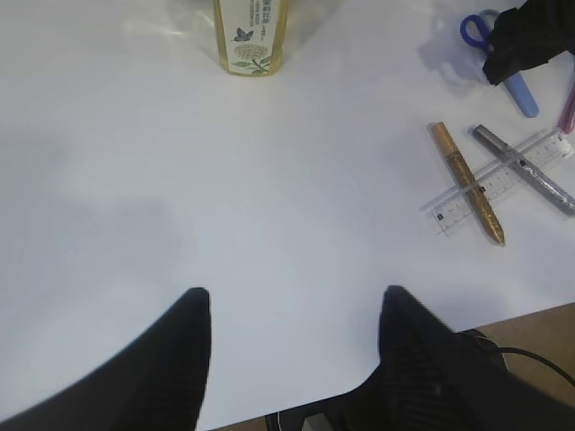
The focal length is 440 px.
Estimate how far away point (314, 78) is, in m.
0.434
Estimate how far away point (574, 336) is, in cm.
118.6
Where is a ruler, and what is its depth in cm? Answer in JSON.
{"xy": [499, 180], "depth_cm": 42.9}
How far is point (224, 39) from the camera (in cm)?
36.8
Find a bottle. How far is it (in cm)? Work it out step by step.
Location: (252, 33)
Edge pixels: (216, 38), (285, 38)
Apparent size = 285 - 216 = 69 px
True size ≈ 5.7 cm
Distance = focal length * true size / apparent size = 440 * 5.7 / 69 = 36.3 cm
